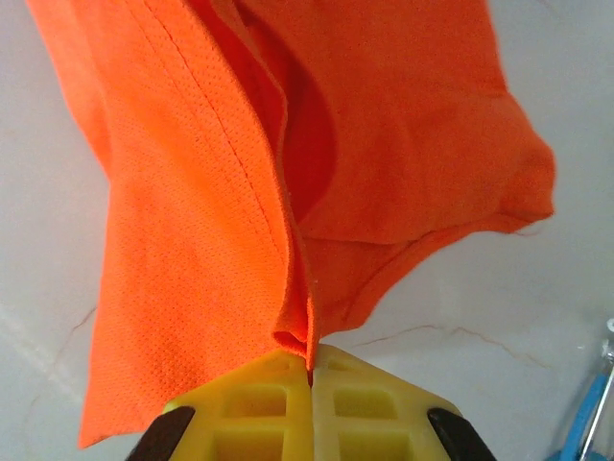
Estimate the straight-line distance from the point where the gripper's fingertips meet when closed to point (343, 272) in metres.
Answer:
0.126

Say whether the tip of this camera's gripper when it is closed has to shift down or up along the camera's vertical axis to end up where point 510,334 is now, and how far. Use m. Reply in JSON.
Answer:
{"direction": "down", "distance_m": 0.044}

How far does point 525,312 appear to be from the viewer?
0.284 meters

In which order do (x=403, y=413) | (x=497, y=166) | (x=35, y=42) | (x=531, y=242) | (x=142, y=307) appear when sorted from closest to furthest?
(x=403, y=413)
(x=142, y=307)
(x=35, y=42)
(x=497, y=166)
(x=531, y=242)

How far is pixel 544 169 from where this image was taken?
0.829 feet

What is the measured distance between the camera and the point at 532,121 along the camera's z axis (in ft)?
0.902

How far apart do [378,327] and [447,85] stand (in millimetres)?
160

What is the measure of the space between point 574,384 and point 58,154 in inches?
15.65

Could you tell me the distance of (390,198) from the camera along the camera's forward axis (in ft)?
0.720

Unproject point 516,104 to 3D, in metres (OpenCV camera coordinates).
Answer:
(0.146, -0.087, 0.258)

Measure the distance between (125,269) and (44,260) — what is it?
0.190 feet

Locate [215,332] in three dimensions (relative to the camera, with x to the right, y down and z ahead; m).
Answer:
(-0.032, 0.037, 0.135)

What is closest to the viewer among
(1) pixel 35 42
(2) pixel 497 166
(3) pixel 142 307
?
(3) pixel 142 307

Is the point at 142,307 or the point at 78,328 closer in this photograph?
the point at 142,307

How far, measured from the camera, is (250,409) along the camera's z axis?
7.3 cm

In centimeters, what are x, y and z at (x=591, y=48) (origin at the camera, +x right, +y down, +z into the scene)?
(22.3, -14.2, 29.2)

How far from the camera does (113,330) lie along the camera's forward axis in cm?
13.8

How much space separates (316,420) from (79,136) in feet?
0.569

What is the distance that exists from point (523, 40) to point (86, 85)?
281mm

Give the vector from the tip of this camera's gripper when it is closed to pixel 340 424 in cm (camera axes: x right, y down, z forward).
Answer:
(0.4, -0.3, -3.4)

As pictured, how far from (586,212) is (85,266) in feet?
1.168

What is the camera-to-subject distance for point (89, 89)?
151 millimetres

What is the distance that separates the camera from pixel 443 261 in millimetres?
254

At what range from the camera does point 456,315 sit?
0.260m

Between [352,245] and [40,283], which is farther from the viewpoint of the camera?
[352,245]

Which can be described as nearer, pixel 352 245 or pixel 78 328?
pixel 78 328

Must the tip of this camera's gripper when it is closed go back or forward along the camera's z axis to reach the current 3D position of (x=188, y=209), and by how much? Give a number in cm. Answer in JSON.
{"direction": "forward", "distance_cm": 4.2}
